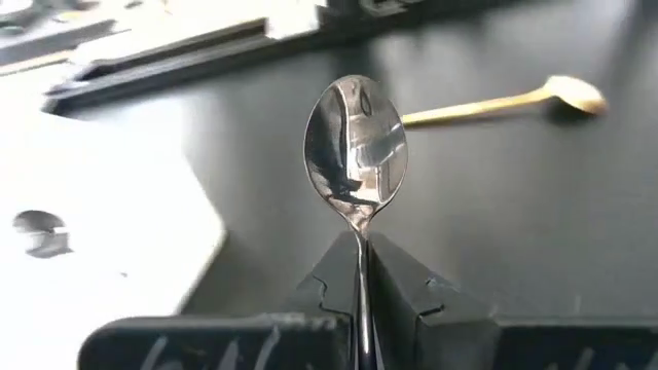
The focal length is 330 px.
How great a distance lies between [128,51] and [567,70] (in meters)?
0.486

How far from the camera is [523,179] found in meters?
0.218

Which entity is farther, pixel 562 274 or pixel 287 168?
pixel 287 168

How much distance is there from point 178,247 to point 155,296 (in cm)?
3.0

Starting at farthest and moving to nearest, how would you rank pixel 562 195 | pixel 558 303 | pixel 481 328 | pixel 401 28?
pixel 401 28 > pixel 562 195 > pixel 558 303 > pixel 481 328

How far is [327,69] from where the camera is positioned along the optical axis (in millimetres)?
332

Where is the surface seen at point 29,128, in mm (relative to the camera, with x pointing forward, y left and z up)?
(241, 222, 43)

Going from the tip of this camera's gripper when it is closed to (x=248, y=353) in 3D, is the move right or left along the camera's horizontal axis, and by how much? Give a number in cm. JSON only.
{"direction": "left", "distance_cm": 1.9}

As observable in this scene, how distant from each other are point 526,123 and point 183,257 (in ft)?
0.834

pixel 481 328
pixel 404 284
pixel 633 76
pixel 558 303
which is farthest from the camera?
pixel 633 76

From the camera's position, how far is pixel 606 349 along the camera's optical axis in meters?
0.036

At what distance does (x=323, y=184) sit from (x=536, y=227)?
154mm

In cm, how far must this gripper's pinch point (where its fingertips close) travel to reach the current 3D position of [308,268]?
10.9

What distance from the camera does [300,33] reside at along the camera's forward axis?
0.356m

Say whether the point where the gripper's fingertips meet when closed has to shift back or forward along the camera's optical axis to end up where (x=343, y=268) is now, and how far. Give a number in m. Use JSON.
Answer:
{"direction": "back", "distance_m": 0.033}

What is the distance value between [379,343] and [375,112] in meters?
0.071

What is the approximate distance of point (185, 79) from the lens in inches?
14.86

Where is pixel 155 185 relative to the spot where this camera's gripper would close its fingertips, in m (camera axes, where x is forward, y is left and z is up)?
(0.060, 0.100, 0.020)

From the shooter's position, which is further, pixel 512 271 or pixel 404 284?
pixel 512 271

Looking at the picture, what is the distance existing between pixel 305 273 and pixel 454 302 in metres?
0.156

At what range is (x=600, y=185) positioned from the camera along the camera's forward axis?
205 mm

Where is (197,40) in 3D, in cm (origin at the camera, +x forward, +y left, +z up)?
(40.0, 16.2, 17.9)

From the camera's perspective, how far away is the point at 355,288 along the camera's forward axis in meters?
0.069

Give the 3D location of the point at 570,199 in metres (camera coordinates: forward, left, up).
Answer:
(0.203, -0.147, -0.007)

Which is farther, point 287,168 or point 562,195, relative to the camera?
point 287,168

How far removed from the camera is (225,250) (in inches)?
9.12

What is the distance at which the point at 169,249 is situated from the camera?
188 millimetres
